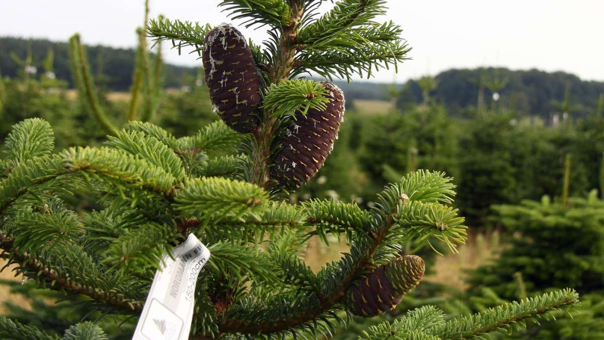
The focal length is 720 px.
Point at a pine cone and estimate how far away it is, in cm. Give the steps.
Position in the image: (232, 78)
Edges: (220, 26), (245, 132)
Size in the image = sqrt((245 - 220)**2 + (132 - 26)**2) = 109 px
Real size ~ 12.4 cm
Distance = focal length * real size / size in the image = 720 * 12.4 / 109 = 81.9 cm
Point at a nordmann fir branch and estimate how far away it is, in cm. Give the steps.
Position in the image: (320, 298)
Edges: (221, 331), (407, 201)
Size in the image = sqrt((407 - 221)**2 + (331 - 201)**2) = 227 px
Real size ~ 26.3 cm
Distance = focal length * real size / size in the image = 720 * 26.3 / 227 = 83.4 cm
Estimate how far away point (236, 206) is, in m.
0.75
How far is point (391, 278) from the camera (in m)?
0.81
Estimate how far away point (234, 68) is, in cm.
82.0
